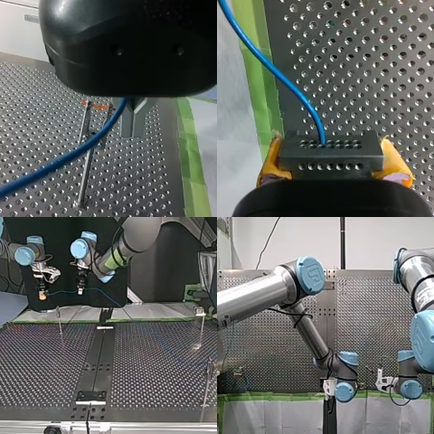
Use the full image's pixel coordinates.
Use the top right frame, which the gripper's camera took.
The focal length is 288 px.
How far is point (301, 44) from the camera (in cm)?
35.2
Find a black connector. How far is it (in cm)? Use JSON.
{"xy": [332, 149], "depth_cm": 11.2}
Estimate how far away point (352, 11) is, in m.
0.317
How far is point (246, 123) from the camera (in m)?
0.435
